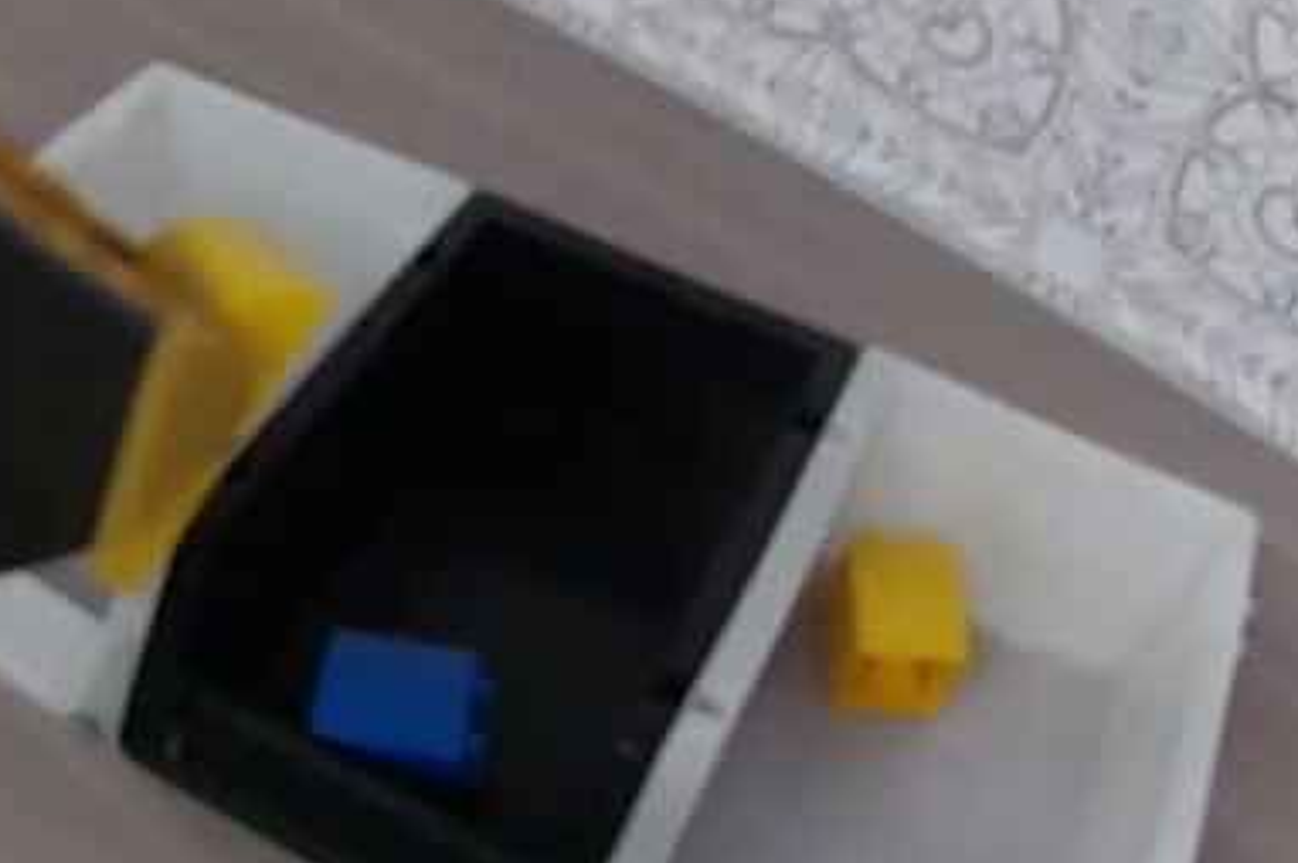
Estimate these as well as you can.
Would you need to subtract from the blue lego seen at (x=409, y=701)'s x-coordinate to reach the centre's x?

No

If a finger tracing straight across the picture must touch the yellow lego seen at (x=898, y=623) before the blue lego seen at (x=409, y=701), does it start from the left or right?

Right

